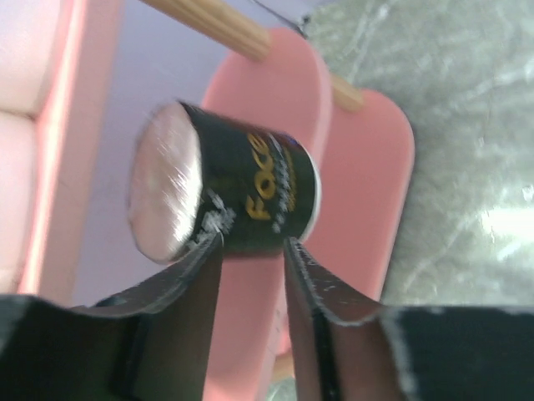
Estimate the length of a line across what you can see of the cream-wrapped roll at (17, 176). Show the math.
True span ≈ 9.1 cm
Endpoints: (17, 116), (17, 282)
Span in the image = 282 − 116 = 166 px
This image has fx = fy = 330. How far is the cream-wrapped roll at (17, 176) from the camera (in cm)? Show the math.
Depth = focal length × true span / span in the image = 330 × 9.1 / 166 = 18.1 cm
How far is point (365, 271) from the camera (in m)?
0.392
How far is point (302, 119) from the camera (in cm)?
26.3
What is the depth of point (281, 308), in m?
0.269
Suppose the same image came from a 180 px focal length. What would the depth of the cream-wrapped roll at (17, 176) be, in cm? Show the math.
Depth = focal length × true span / span in the image = 180 × 9.1 / 166 = 9.9 cm
